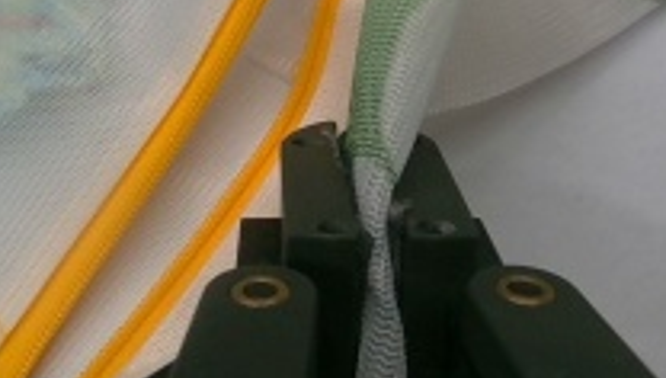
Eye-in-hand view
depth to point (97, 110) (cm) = 14.7
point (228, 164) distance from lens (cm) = 14.1
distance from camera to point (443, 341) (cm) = 8.1
